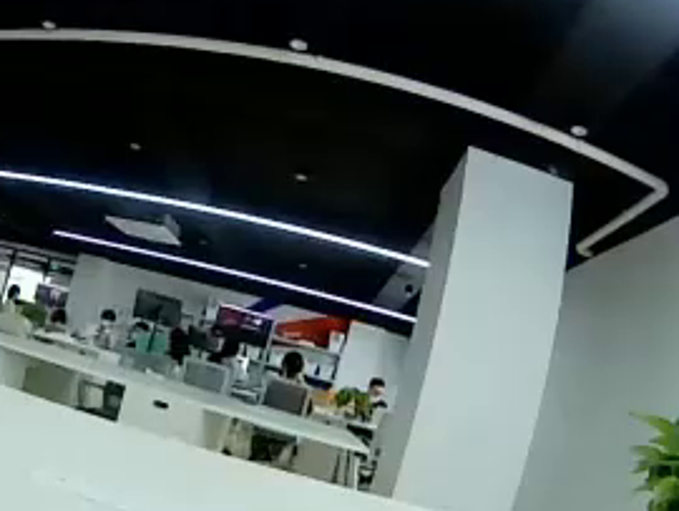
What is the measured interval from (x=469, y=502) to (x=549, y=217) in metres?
1.871

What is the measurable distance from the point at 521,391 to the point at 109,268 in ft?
11.520

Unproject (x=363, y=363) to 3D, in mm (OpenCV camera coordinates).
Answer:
(215, 929, 4548)

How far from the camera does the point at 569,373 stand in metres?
3.589

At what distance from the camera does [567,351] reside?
3.750 m

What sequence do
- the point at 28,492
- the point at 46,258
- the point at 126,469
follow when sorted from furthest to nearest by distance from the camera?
1. the point at 46,258
2. the point at 126,469
3. the point at 28,492

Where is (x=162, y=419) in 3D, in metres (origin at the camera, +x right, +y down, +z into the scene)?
(-0.867, 0.795, 2.414)

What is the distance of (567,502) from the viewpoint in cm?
294.1

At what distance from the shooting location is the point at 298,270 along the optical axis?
4636 mm

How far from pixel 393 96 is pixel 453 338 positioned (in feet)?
4.728

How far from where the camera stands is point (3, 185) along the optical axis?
4.373 meters

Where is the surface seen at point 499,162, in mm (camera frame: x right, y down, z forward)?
(1075, -649, 3435)

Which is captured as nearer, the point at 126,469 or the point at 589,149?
the point at 126,469

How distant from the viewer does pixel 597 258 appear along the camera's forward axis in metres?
3.809

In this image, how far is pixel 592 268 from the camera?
3.826m

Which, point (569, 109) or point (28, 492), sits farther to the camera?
point (569, 109)

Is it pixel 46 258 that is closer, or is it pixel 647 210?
pixel 647 210

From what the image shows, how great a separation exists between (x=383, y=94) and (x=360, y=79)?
16.8 cm

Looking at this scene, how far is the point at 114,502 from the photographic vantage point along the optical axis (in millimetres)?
515

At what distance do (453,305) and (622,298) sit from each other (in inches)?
51.02

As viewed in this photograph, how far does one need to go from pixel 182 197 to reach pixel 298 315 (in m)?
1.505

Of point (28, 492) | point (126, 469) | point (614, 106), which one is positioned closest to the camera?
point (28, 492)

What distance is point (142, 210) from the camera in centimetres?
453.5
